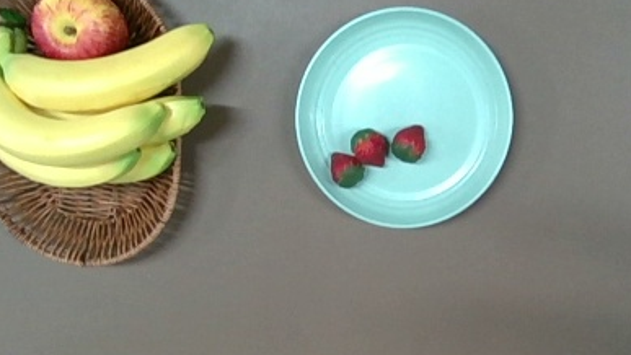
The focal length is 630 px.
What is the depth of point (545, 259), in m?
0.62
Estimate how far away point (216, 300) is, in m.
0.66
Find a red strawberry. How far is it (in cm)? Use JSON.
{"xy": [369, 145], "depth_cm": 57.8}
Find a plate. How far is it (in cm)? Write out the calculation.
Pixel: (398, 67)
Edge pixels: (404, 7), (404, 227)
Apparent span = 227 − 7 = 220 px
Real span ≈ 19.9 cm
Depth = focal length × real span ÷ apparent span = 630 × 19.9 ÷ 220 = 57.0 cm
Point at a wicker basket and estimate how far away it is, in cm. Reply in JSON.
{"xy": [105, 223], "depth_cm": 63.2}
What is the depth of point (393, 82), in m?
0.59
